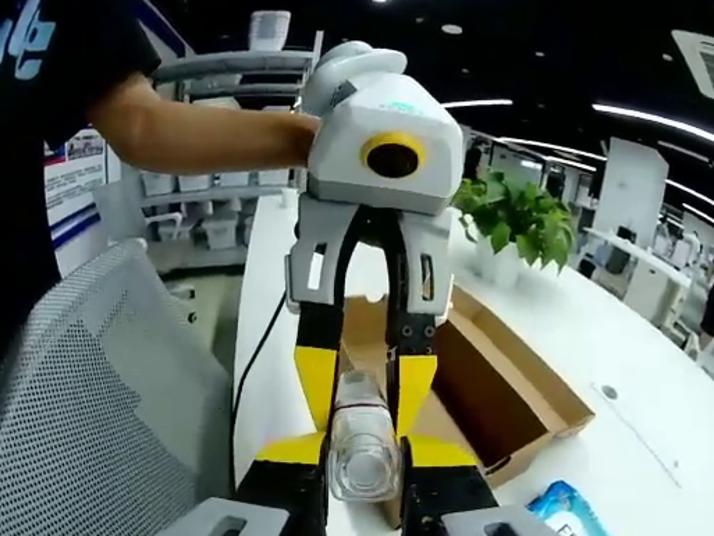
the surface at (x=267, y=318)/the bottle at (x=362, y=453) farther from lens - the surface at (x=267, y=318)
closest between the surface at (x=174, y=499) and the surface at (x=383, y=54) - the surface at (x=383, y=54)
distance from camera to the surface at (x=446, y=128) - 11 centimeters
